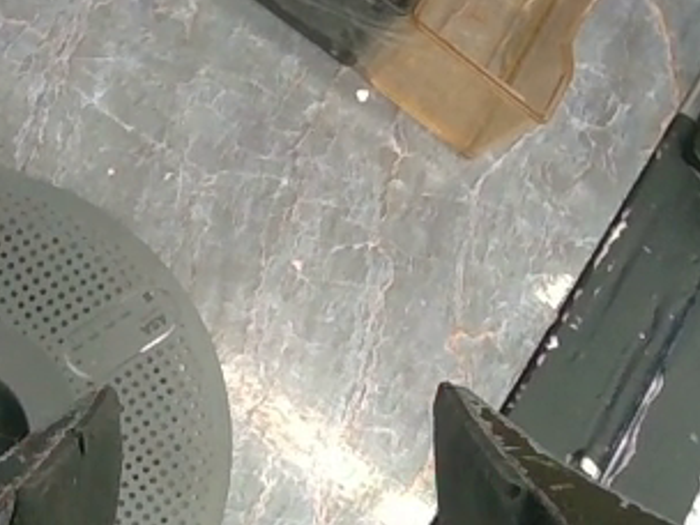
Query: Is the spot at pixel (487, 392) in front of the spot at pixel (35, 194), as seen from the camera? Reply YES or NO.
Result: NO
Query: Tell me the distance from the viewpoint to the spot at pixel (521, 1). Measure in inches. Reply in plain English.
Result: The spot at pixel (521, 1) appears at a camera distance of 20.5 inches.
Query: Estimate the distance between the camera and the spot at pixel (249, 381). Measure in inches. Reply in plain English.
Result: The distance from the camera to the spot at pixel (249, 381) is 16.1 inches.
